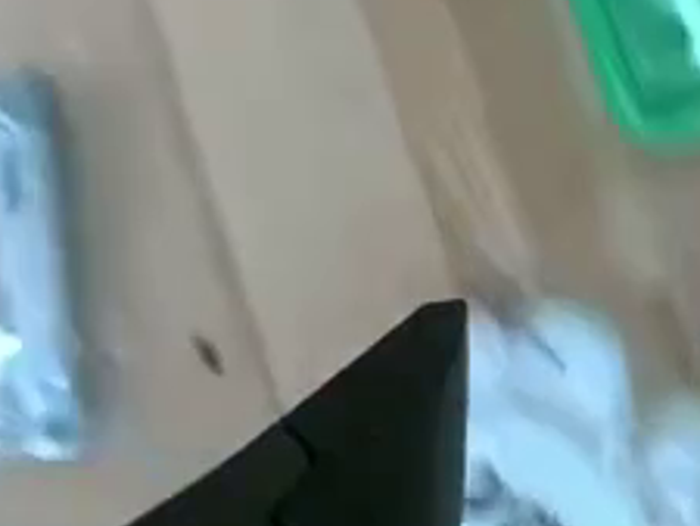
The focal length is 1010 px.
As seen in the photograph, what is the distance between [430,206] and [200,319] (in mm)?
55

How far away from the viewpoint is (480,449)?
18.8cm

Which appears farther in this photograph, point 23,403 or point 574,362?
point 23,403

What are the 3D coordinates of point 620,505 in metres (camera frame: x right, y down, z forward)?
(0.050, 0.044, 0.185)

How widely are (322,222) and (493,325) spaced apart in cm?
4.6

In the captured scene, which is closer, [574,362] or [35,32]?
[574,362]

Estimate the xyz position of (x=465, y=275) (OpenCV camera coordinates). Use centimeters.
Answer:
(2.5, 0.3, 21.7)

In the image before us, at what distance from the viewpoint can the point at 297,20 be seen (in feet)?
0.73

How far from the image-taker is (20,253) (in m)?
0.22

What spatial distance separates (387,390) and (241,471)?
1.6cm

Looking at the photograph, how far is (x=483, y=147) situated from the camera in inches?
8.53

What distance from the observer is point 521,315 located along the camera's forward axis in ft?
0.71

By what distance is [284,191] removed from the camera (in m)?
0.22

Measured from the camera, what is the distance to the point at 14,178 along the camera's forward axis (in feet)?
0.73

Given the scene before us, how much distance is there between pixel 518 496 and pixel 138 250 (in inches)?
3.81

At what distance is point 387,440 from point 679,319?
0.15 metres

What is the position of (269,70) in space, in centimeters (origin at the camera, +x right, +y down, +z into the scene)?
(-1.7, -4.2, 22.2)

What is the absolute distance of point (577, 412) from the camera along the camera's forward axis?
0.19 meters

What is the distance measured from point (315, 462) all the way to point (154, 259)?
0.16 metres

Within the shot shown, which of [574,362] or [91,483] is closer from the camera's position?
[574,362]

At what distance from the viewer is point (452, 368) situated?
8.8cm
